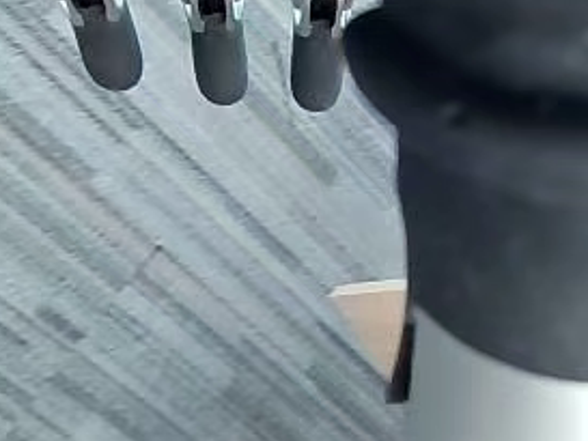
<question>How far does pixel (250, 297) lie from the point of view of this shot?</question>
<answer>28.0 inches.</answer>
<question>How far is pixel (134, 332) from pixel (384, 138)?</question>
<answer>16.2 inches.</answer>
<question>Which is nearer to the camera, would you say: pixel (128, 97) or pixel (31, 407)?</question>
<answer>Pixel (31, 407).</answer>
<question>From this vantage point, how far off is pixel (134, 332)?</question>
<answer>25.0 inches.</answer>
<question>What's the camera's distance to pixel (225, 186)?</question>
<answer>28.1 inches.</answer>
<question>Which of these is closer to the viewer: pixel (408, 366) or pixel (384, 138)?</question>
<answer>Pixel (408, 366).</answer>
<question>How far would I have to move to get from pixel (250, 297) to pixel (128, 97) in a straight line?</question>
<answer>9.7 inches.</answer>
